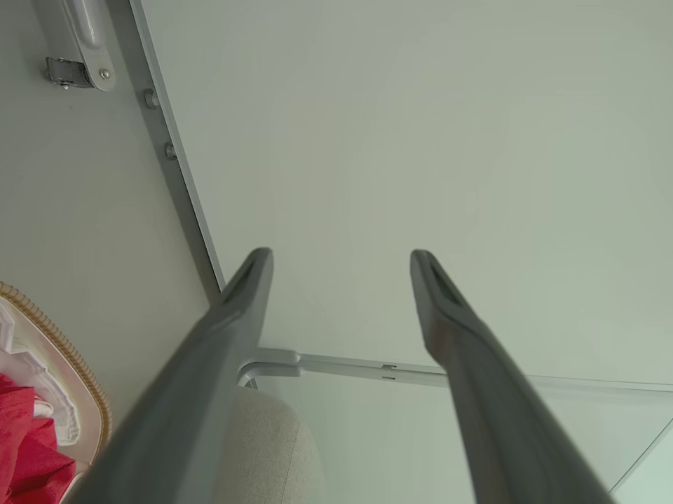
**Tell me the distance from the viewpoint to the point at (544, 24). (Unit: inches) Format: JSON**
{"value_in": 16.9}

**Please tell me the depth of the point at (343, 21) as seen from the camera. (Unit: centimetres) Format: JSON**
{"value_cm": 47.3}

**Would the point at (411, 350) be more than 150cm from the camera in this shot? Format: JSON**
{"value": false}

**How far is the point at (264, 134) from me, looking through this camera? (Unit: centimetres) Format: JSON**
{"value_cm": 59.3}

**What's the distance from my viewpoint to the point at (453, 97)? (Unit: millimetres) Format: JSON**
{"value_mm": 506}

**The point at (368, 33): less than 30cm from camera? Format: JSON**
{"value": false}

